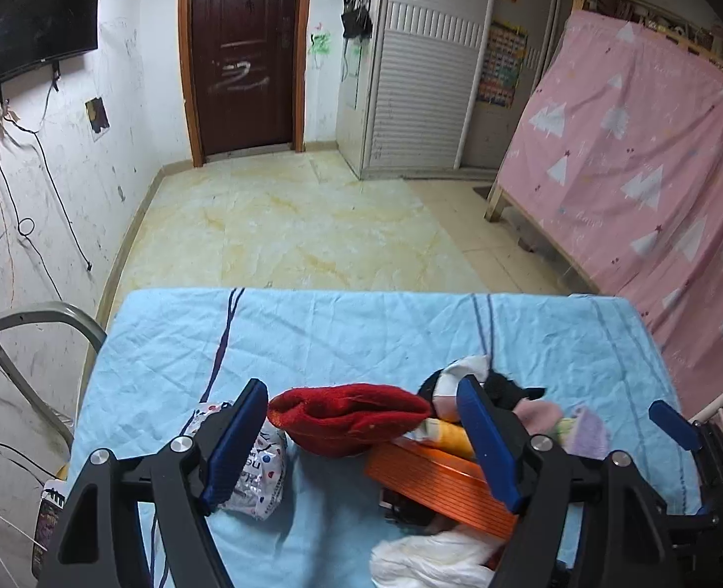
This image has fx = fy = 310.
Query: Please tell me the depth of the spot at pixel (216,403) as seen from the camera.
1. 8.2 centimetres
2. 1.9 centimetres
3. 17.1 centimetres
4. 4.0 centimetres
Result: 3.
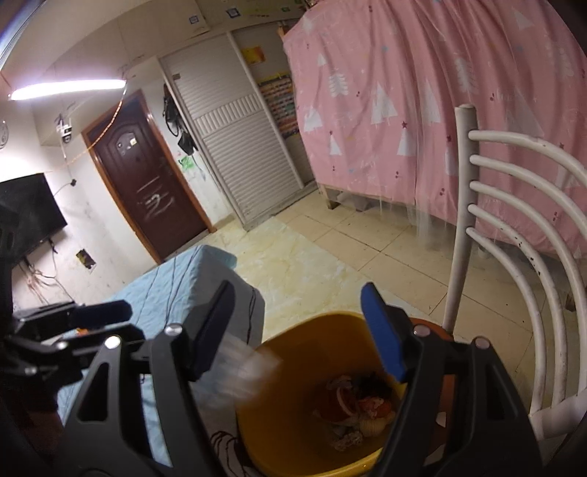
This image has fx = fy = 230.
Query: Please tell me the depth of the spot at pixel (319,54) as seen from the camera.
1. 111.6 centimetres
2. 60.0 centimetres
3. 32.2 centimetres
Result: 1.
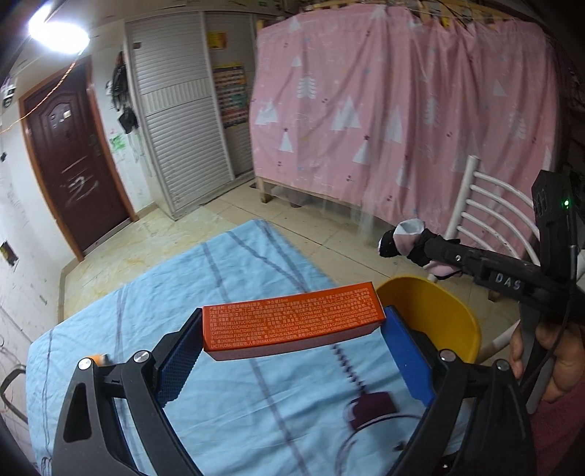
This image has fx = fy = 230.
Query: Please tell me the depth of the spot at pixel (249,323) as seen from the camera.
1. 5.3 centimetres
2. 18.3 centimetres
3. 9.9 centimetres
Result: 3.
